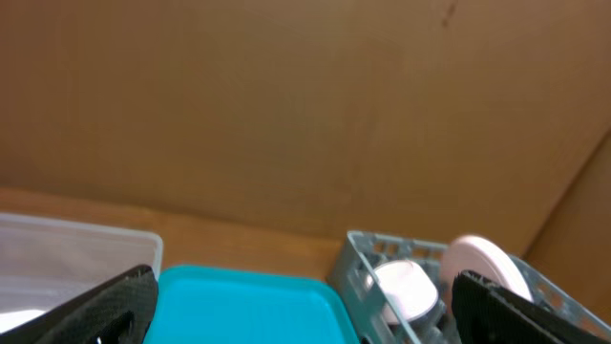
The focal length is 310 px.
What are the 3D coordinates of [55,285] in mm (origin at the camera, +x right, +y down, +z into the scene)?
(-320, 142, 390)

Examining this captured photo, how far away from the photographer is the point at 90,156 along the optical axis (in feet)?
1.874

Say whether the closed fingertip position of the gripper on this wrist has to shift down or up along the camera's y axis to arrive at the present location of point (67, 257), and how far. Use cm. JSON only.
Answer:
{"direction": "down", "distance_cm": 7.0}

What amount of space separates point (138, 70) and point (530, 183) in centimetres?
96.9

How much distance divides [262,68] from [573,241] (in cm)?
99.2

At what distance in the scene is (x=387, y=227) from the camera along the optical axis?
2.593 ft

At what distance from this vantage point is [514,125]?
74.2cm

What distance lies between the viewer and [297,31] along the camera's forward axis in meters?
0.555

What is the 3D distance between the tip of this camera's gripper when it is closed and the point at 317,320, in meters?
0.444

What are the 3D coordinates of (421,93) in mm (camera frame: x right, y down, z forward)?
(242, -170, 656)

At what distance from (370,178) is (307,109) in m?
0.224

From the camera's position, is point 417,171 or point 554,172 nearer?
point 417,171

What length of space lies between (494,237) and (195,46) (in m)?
0.913

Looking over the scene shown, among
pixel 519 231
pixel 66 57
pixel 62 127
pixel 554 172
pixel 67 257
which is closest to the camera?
pixel 67 257

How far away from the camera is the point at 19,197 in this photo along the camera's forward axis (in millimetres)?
529

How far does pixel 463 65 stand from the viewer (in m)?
0.651

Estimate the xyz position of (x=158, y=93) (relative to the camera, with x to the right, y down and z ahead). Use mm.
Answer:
(-266, -143, 551)

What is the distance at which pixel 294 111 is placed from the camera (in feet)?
2.016

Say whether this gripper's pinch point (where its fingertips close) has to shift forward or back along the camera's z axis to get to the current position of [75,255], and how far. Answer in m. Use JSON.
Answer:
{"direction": "forward", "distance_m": 0.283}

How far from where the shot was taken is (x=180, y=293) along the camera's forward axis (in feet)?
1.480

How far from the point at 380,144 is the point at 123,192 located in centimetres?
54.1

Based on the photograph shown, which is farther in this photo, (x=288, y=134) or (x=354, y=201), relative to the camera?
(x=354, y=201)

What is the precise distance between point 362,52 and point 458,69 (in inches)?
8.75

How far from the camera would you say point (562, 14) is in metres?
0.652

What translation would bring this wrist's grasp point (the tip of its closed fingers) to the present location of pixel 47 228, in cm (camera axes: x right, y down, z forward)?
(-30.0, 3.1, 26.0)

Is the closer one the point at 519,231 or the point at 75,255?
the point at 75,255

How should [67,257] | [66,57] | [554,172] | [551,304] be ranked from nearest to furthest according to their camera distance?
1. [67,257]
2. [66,57]
3. [551,304]
4. [554,172]
